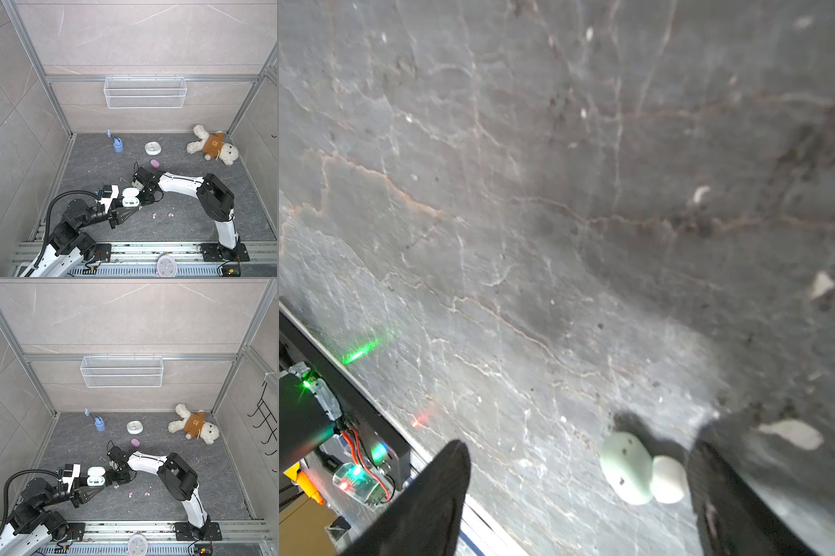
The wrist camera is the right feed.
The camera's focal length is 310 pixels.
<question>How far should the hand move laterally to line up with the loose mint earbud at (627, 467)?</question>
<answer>1.6 cm to the right</answer>
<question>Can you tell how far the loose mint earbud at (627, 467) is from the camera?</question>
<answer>9.9 cm</answer>
